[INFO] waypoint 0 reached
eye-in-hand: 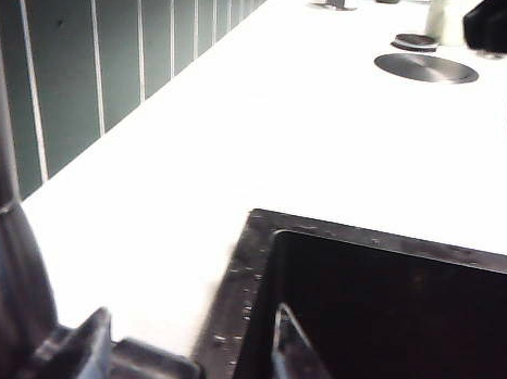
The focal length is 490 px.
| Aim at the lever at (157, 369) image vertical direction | Down |
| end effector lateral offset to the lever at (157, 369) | Left: 0.8 inches |
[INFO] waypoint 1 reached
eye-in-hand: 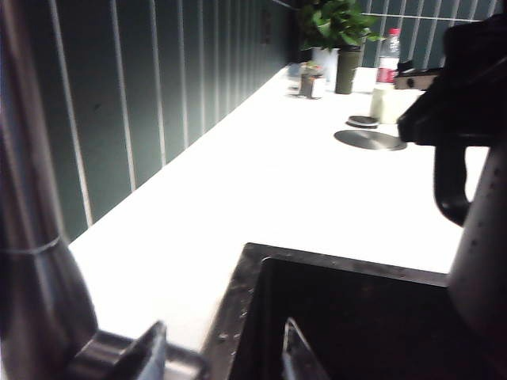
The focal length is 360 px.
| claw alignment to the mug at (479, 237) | Right: 3.3 inches / up: 0.2 inches |
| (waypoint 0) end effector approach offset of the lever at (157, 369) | 1.6 inches |
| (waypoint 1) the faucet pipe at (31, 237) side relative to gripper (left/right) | Left |
